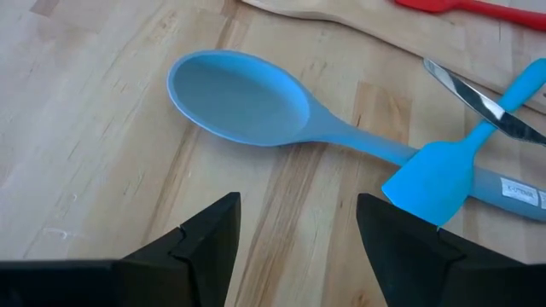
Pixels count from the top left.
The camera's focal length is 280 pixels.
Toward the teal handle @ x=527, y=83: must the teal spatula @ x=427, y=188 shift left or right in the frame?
right
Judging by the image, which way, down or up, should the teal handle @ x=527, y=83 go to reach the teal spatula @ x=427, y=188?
down
